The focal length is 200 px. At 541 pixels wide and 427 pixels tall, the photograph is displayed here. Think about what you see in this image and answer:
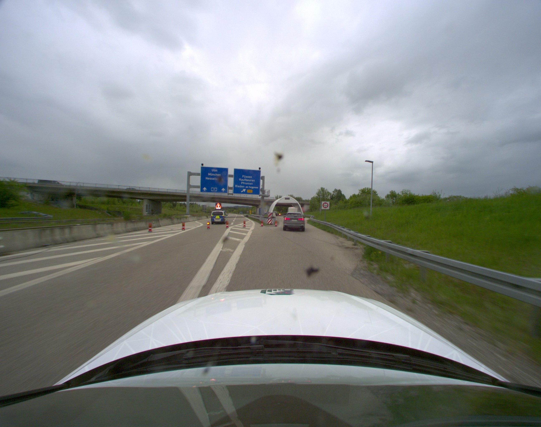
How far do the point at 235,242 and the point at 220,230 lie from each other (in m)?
8.10

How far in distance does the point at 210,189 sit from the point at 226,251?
33355mm

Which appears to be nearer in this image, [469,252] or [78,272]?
[78,272]

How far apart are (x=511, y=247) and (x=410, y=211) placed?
13785 millimetres

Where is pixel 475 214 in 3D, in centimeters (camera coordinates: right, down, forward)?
(1174, 11, 1181)

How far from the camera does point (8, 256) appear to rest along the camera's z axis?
738 centimetres

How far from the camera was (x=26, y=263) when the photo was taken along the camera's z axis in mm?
6216

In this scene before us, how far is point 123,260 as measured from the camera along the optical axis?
670 cm

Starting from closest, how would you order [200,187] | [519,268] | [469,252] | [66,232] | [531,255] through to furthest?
1. [519,268]
2. [531,255]
3. [469,252]
4. [66,232]
5. [200,187]

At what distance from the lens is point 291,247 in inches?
346

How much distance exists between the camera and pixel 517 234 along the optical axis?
23.4ft

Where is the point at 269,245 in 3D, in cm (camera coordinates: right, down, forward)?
(-25, 155, 957)

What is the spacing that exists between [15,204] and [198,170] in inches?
1562

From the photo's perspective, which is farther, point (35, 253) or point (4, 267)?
point (35, 253)

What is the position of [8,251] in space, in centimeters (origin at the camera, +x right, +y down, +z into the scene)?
(-1019, 150, 775)

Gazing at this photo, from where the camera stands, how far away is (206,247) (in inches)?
351

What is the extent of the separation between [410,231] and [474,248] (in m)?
5.25

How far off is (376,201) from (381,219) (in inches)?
861

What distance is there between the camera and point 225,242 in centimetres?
1057

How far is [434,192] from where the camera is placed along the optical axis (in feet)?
94.5

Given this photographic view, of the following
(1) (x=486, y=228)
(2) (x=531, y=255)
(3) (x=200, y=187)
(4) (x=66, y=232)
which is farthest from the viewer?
(3) (x=200, y=187)

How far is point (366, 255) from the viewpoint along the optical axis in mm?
7199

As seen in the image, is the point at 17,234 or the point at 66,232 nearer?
the point at 17,234
